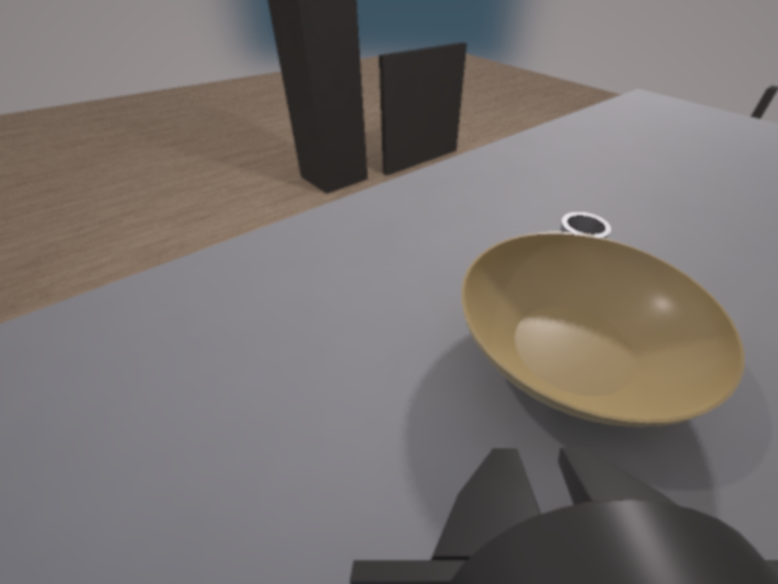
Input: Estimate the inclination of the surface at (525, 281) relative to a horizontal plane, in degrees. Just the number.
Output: 37
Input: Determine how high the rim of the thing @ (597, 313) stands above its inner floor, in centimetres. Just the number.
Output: 3.7
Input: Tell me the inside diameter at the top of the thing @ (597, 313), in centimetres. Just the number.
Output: 15.3
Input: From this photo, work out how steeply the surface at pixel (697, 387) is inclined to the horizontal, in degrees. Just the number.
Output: 46
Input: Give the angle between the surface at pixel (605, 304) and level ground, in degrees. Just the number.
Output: 33
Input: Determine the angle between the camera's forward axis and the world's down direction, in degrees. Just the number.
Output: 49
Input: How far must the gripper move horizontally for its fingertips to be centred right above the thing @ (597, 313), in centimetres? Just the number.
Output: 12.1
